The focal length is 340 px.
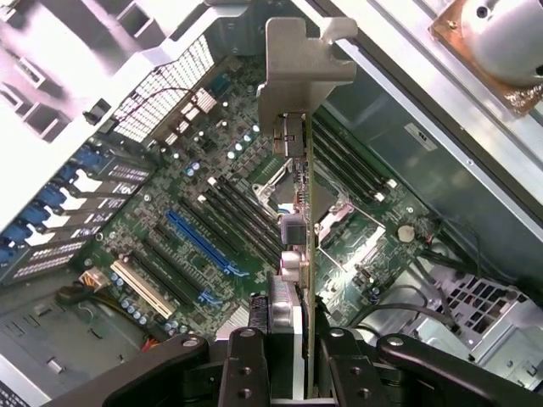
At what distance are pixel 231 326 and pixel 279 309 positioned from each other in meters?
0.271

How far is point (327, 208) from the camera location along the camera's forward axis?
14.89 inches

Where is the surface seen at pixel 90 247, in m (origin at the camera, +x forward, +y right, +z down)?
(0.379, -0.206, 0.045)

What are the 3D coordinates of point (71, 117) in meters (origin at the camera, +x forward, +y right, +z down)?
(0.389, -0.234, -0.106)

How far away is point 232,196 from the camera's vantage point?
0.378 meters

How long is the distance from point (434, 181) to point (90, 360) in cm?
35.1

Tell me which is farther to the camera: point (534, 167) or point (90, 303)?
point (534, 167)

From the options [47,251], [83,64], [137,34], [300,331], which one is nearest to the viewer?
[300,331]

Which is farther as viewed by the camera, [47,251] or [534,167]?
[534,167]

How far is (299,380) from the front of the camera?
0.370 feet

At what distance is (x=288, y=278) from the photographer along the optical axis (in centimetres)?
14.2

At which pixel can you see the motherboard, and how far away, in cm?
(195,228), 37.8 cm

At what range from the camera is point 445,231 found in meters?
0.386

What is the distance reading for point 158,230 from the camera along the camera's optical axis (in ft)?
1.212

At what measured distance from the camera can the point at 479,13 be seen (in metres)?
0.380

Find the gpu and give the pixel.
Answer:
[296, 77]

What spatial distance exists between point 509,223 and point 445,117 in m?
0.100

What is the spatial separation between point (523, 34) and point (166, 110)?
0.377 metres

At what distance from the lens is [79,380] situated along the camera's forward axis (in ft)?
0.872
